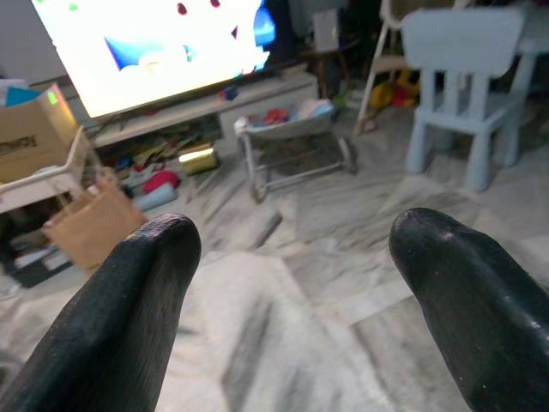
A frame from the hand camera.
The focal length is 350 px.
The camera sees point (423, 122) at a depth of 1266 millimetres.
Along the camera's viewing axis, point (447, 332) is 79 millimetres out.
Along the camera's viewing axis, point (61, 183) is 1177 millimetres out.
